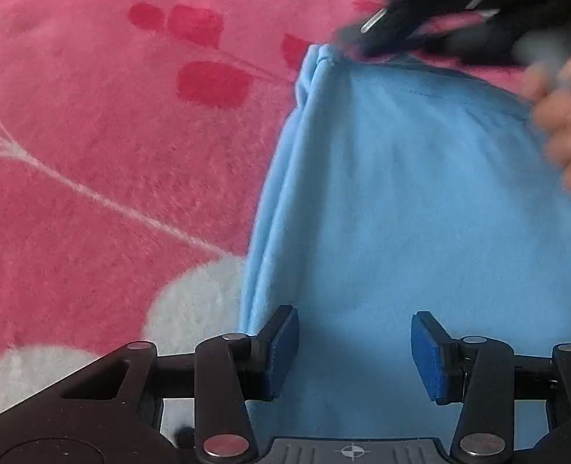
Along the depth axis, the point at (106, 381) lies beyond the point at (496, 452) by 2.8 cm.
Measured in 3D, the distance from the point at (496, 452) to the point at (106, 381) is 7.7 cm.
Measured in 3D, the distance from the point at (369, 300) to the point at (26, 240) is 14.9 cm.
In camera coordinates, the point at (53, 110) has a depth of 20.4 cm.
